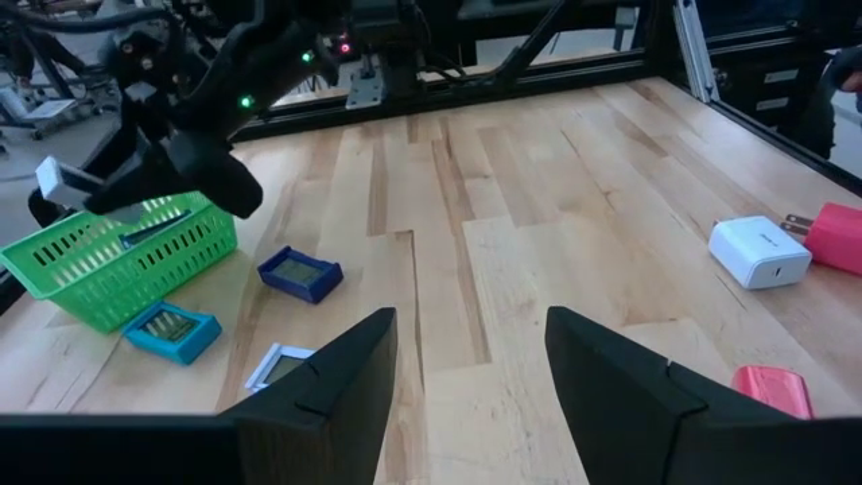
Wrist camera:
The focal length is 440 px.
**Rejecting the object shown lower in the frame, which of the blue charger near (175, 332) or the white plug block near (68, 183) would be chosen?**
The white plug block

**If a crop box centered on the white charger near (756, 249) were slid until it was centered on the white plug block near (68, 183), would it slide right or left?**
Left

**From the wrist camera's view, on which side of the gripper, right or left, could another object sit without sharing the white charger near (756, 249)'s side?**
Left

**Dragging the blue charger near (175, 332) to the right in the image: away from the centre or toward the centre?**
Toward the centre

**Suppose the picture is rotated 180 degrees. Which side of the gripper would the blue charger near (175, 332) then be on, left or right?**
Right

